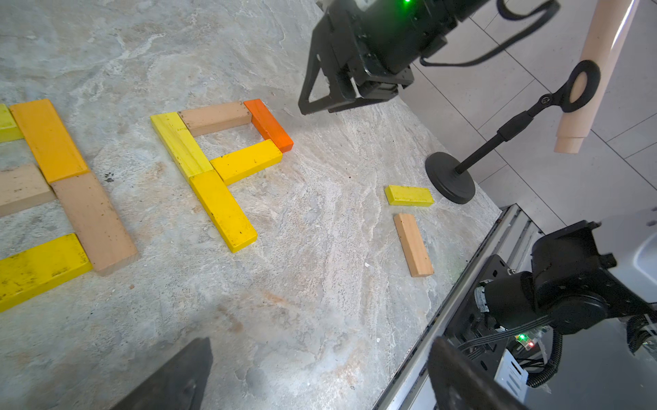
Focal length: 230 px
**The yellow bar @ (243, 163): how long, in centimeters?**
8.4

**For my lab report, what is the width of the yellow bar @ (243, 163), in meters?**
0.033

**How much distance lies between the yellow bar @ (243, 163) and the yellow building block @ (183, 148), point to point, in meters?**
0.065

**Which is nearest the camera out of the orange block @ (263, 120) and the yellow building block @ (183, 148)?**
yellow building block

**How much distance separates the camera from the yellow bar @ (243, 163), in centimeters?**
28.1

